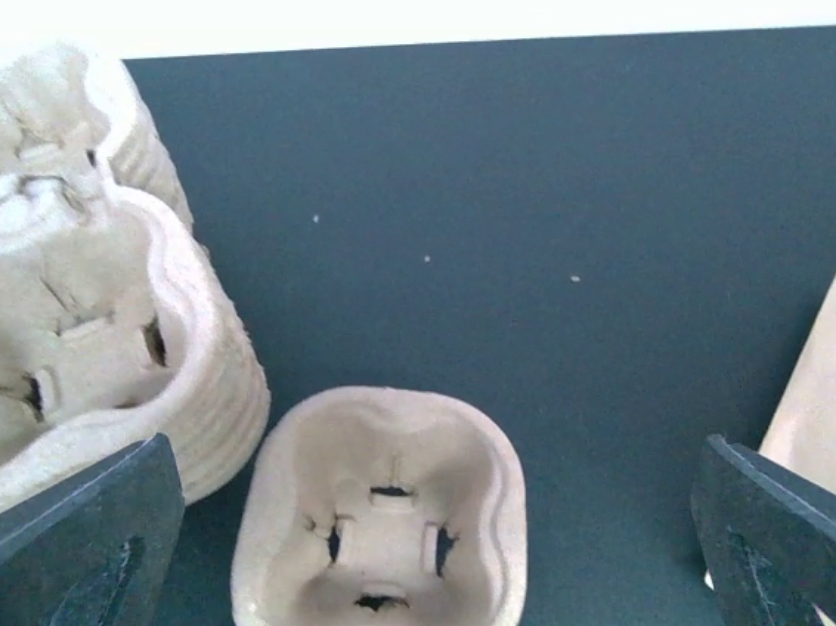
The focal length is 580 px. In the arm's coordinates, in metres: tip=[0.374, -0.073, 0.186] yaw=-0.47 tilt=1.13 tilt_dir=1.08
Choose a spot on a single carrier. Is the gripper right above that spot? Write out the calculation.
Single carrier: pixel (380, 507)
Going straight down, the gripper lands: below the picture
Offset right in the picture ~ -0.019 m
Offset up in the picture ~ 0.046 m
Picture right, in the arm's axes = (cos(yaw), sin(yaw)) = (cos(-0.47), sin(-0.47)) = (0.892, -0.453)
Picture up, in the arm's axes = (-sin(yaw), cos(yaw)) = (0.453, 0.892)
Move = offset right * picture right + offset up * picture up = -0.019 * (0.892, -0.453) + 0.046 * (0.453, 0.892) = (0.004, 0.050) m
Target = tip + move = (0.374, -0.073) + (0.004, 0.050) = (0.378, -0.023) m
Distance to move = sqrt(0.004**2 + 0.050**2) = 0.050 m
Lined up (within 0.02 m)? 0.050 >= 0.02, so no
